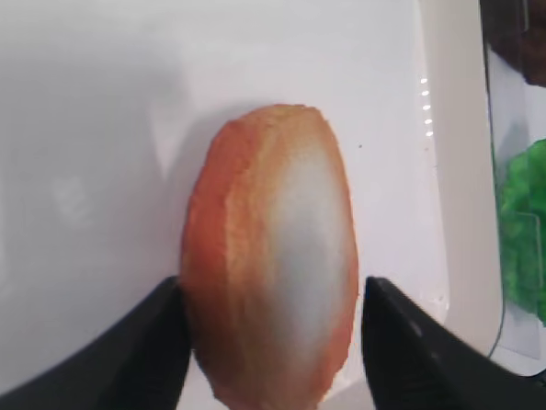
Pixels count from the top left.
which one closer to camera, the surface at <544, 141> or the surface at <260, 251>?
[1] the surface at <260, 251>
[2] the surface at <544, 141>
=> [1]
Which has more distance from the camera: the surface at <225, 188> or the surface at <375, 35>?
[1] the surface at <225, 188>
[2] the surface at <375, 35>
=> [2]
Estimate the distance that separates the surface at <544, 141> and the surface at <167, 22>.
[1] 20.4 centimeters
[2] 9.4 centimeters
=> [1]
In this picture, how far from the camera is the surface at <260, 285>?
[1] 15.3 centimeters
[2] 10.7 centimeters
[3] 7.5 centimeters
[4] 5.2 centimeters
=> [2]
What's the distance to the surface at <167, 22> from the camera position?
[1] 25.1 centimeters
[2] 14.2 centimeters
=> [2]
Say how far the surface at <37, 125> is from the surface at <225, 188>.
[1] 6.3 centimeters
[2] 20.3 centimeters
[3] 11.3 centimeters
[4] 36.5 centimeters
=> [1]
Tell me the distance from the camera to the surface at <37, 125>.
[1] 7.4 centimeters
[2] 12.9 centimeters
=> [2]
